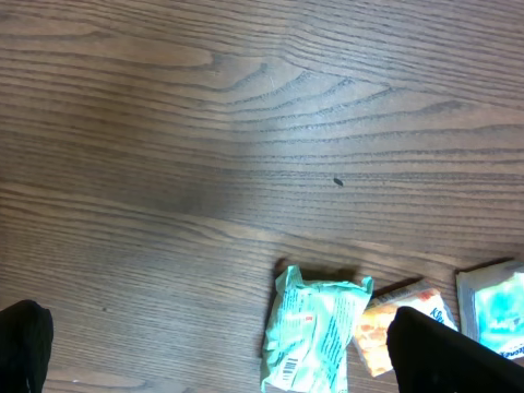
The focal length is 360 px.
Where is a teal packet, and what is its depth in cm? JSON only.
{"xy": [318, 309], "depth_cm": 26.9}
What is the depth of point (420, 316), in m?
0.084
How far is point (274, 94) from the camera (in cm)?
25.8
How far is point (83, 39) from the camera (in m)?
0.251
